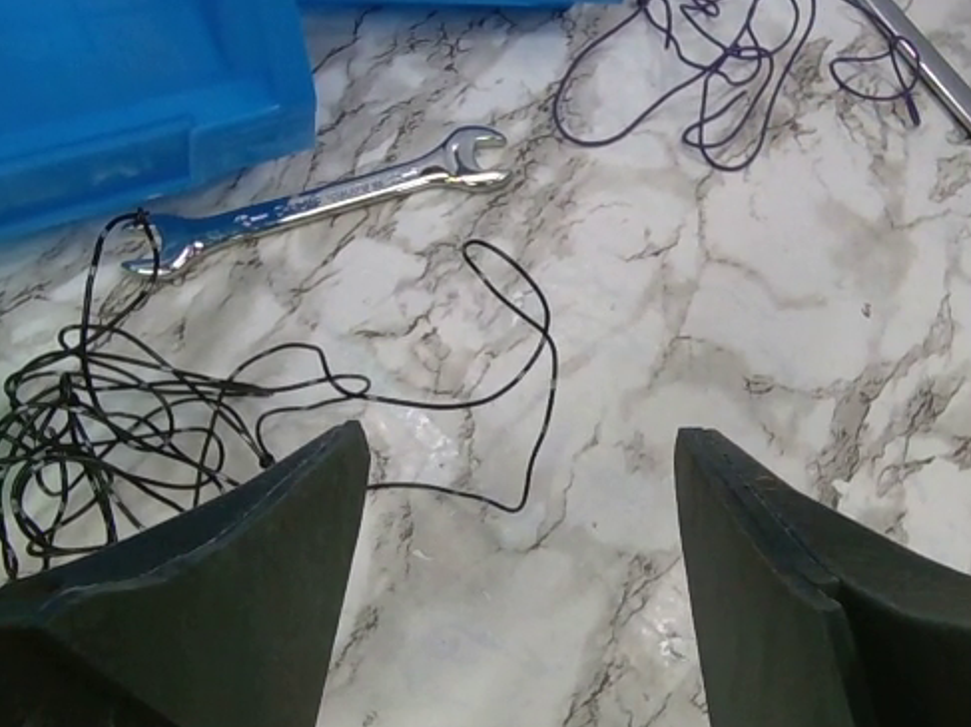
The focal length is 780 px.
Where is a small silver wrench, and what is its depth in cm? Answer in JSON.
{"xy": [449, 164], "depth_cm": 31.2}
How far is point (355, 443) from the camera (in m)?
0.14
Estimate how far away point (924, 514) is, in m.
0.31
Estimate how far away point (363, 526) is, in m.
0.26
